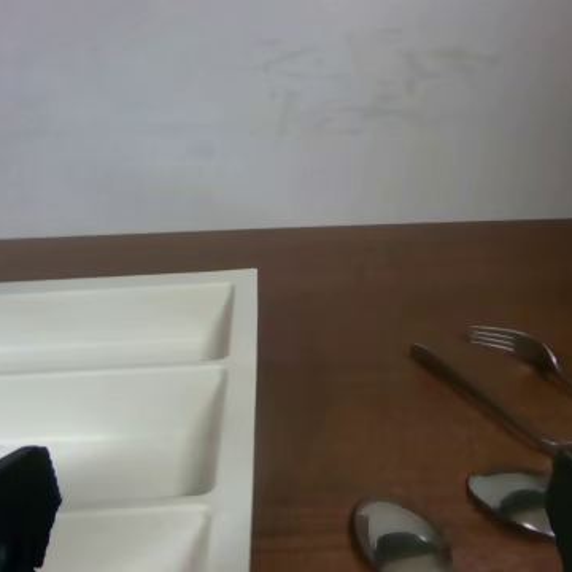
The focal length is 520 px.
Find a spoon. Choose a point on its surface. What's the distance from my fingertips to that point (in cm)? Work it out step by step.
Where the fingertips would meet: at (294, 473), depth ≈ 9.5 cm
Spoon: at (404, 545), depth ≈ 26.3 cm
Ahead = object depth - fingertip depth = 26.3 - 9.5 = 16.8 cm
Right of the fingertips ≈ 5.6 cm
Down from the fingertips ≈ 10.0 cm
Straight-line distance = sqrt(ahead^2 + right^2 + down^2) = sqrt(16.8^2 + 5.6^2 + 10.0^2) = 20.3 cm
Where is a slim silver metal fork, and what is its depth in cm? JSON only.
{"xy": [507, 340], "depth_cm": 41.0}
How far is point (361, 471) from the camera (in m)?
0.306
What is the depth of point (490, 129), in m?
0.566
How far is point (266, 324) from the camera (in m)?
0.442
